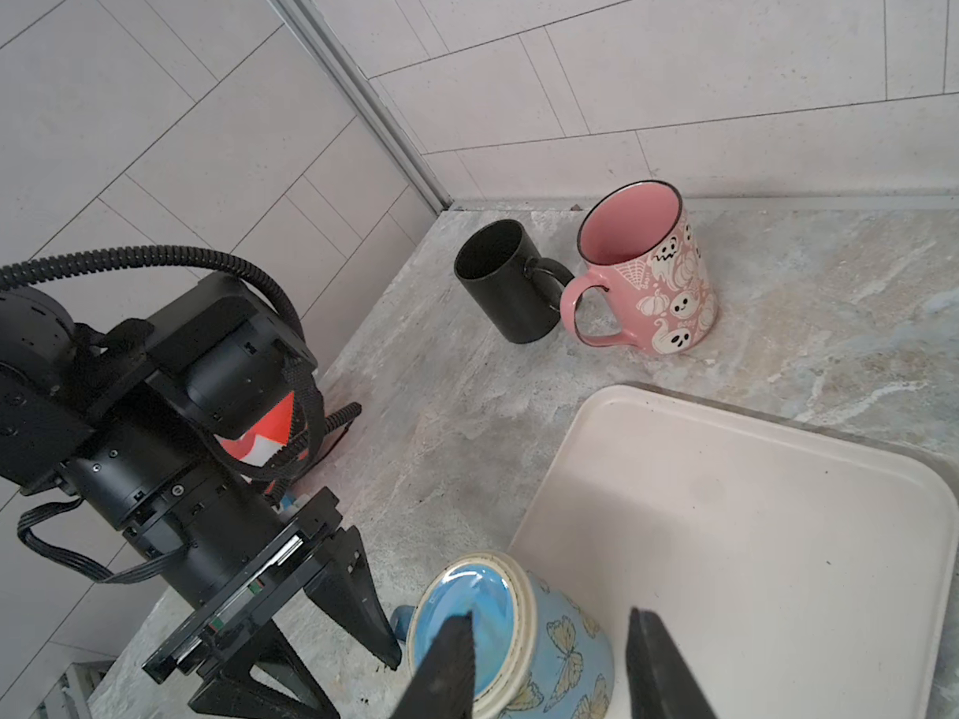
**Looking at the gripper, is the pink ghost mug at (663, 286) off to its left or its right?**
right

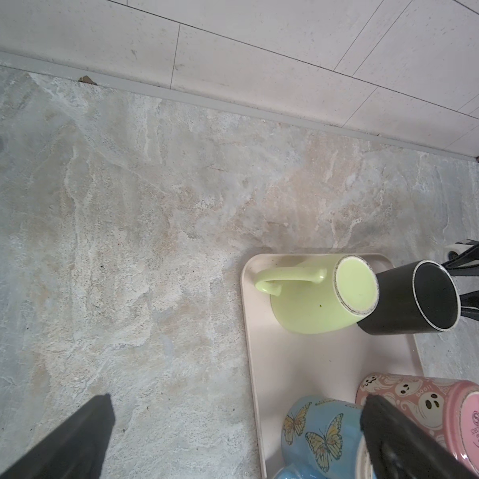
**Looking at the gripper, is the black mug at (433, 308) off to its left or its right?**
right

